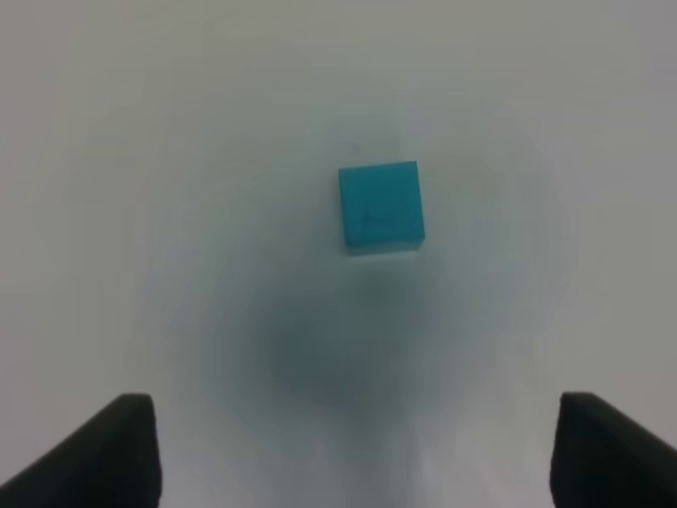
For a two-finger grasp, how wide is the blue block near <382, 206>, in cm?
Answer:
Roughly 3.9 centimeters.
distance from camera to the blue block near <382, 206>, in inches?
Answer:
Roughly 12.7 inches.
